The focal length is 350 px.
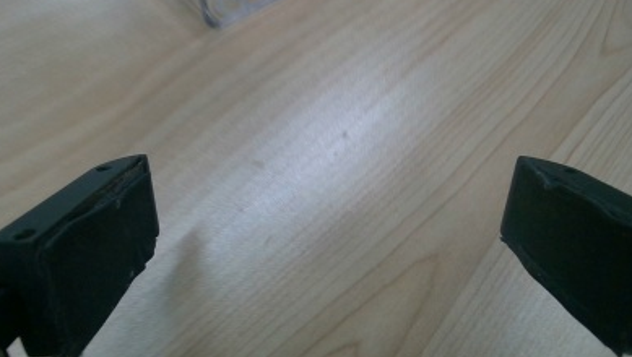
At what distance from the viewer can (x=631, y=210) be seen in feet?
0.212

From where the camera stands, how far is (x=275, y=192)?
12.5cm

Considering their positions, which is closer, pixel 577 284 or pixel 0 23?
pixel 577 284

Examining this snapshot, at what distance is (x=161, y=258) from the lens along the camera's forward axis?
0.111 meters

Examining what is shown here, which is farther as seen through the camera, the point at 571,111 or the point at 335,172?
the point at 571,111

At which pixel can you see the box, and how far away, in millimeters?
(216, 13), 156 millimeters

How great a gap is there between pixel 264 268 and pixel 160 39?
4.21 inches

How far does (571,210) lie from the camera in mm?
72

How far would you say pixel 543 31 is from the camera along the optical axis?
0.175 meters

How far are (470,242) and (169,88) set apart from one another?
0.127 m

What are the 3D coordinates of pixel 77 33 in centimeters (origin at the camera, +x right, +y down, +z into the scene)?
(-10.1, -6.2, 14.3)

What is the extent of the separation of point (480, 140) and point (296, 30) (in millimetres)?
92

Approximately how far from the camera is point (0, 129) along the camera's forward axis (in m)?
0.122

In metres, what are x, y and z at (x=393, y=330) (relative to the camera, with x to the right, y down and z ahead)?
(0.024, 0.047, 0.111)

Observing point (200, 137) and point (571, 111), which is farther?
point (571, 111)

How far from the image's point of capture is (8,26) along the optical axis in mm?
141

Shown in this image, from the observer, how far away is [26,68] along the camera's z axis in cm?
13.4

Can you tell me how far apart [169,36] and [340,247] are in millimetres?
114
